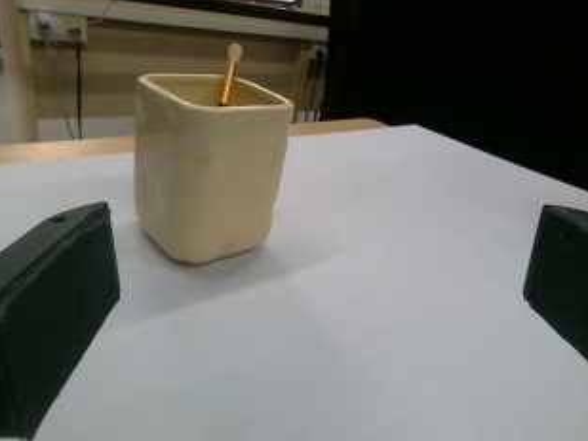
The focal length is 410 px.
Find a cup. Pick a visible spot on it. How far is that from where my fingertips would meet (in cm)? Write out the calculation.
Where the fingertips would meet: pixel (314, 220), depth ≈ 11.2 cm
Cup: pixel (208, 147), depth ≈ 23.4 cm
Forward = object depth - fingertip depth = 23.4 - 11.2 = 12.2 cm
Right of the fingertips ≈ -4.9 cm
Down from the fingertips ≈ -3.9 cm
Distance = sqrt(forward^2 + right^2 + down^2) = sqrt(12.2^2 + (-4.9)^2 + (-3.9)^2) = 13.7 cm
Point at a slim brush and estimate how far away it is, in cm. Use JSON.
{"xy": [229, 84], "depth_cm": 29.9}
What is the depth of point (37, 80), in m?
1.39
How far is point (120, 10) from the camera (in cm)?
142.0
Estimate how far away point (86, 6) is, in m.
1.36
